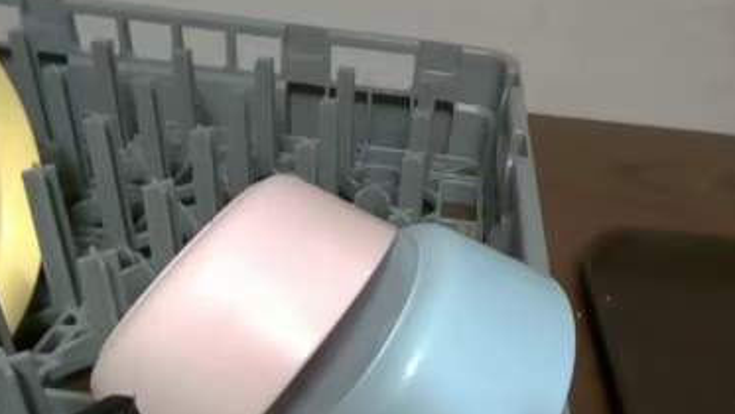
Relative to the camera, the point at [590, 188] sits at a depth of 48.0 centimeters.
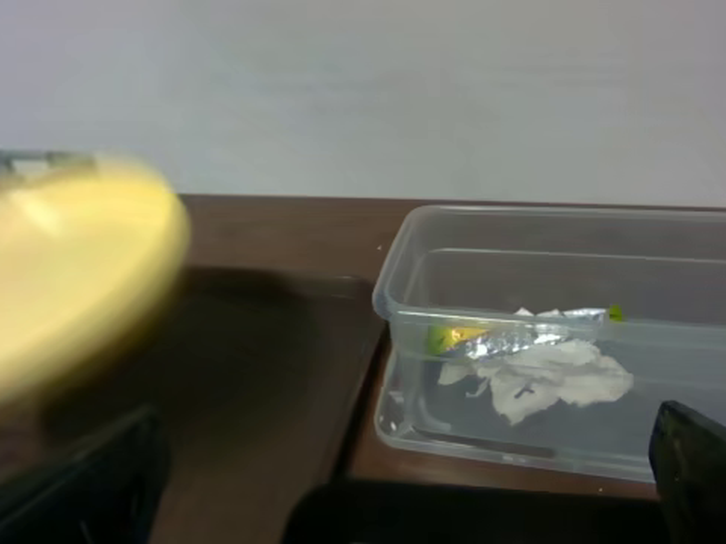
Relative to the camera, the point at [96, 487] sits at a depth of 8.3 centimeters.
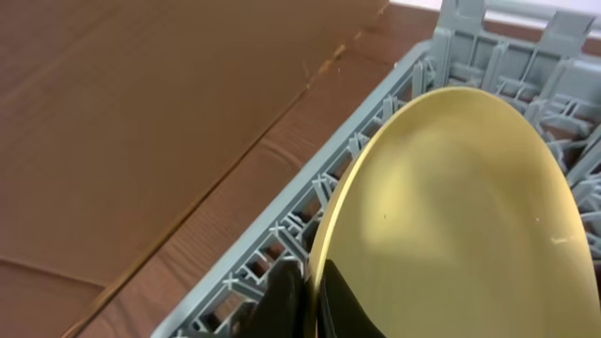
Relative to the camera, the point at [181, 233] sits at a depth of 37.8 centimeters.
